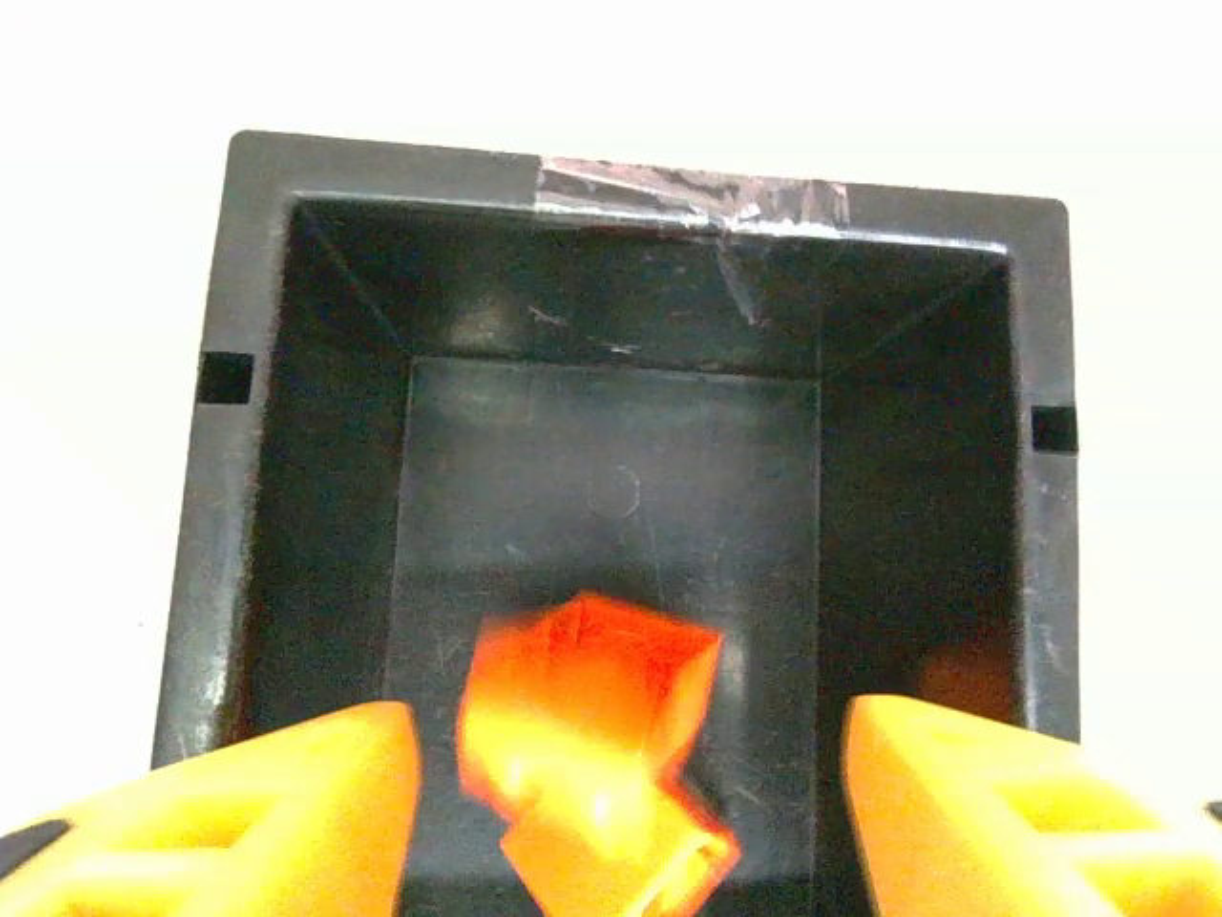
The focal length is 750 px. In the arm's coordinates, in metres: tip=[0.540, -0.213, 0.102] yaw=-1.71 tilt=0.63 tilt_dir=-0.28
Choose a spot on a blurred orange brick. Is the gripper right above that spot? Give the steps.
Blurred orange brick: at (592, 707)
Going straight down, the gripper lands at: (610, 691)
Gap right in the image ≈ -0.004 m
Gap up in the image ≈ -0.003 m
Image right, in the arm's axes = (cos(yaw), sin(yaw)) = (cos(-1.71), sin(-1.71)) = (-0.139, -0.990)
Image up, in the arm's axes = (-sin(yaw), cos(yaw)) = (0.990, -0.139)
Move = gap right × image right + gap up × image up = -0.004 × (-0.139, -0.990) + (-0.003) × (0.990, -0.139) = (-0.002, 0.004) m
New position = tip + move = (0.540, -0.213) + (-0.002, 0.004) = (0.538, -0.209) m
Length of the move = √((-0.002)² + 0.004²) = 0.004 m
Lined up (within 0.02 m)? 0.004 < 0.02, so yes
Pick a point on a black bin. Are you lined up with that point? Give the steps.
Black bin: at (611, 287)
Going straight down, the gripper lands at: (610, 691)
Gap right in the image ≈ 0.000 m
Gap up in the image ≈ 0.068 m
Image right, in the arm's axes = (cos(yaw), sin(yaw)) = (cos(-1.71), sin(-1.71)) = (-0.139, -0.990)
Image up, in the arm's axes = (-sin(yaw), cos(yaw)) = (0.990, -0.139)
Move = gap right × image right + gap up × image up = 0.000 × (-0.139, -0.990) + 0.068 × (0.990, -0.139) = (0.067, -0.009) m
New position = tip + move = (0.540, -0.213) + (0.067, -0.009) = (0.607, -0.222) m
Length of the move = √(0.067² + (-0.009)²) = 0.068 m
Lined up (within 0.02 m)? 0.068 ≥ 0.02, so no
